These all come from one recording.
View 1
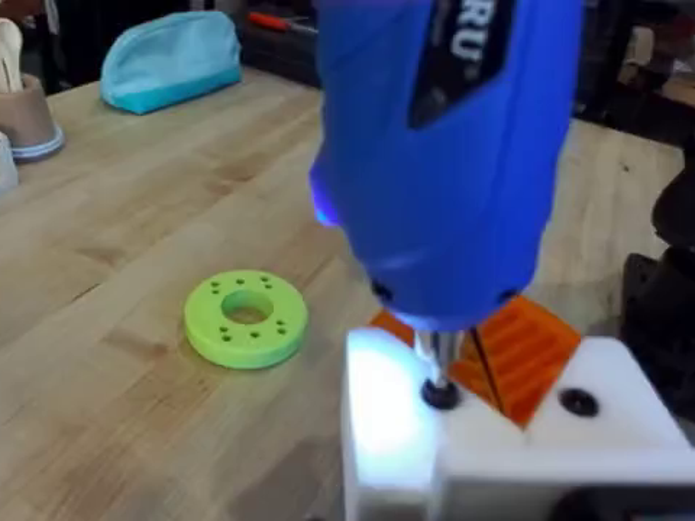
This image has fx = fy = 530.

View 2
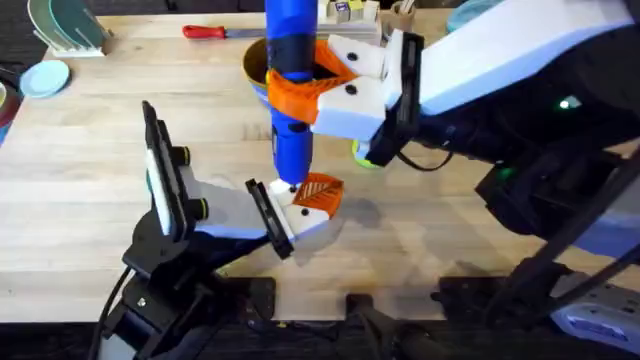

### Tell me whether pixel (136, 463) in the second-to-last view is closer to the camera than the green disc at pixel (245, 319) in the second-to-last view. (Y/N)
Y

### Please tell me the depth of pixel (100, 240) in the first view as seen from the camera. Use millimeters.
444

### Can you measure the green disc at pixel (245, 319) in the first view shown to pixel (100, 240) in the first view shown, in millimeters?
157

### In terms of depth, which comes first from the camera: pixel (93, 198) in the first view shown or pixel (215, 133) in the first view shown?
pixel (93, 198) in the first view shown

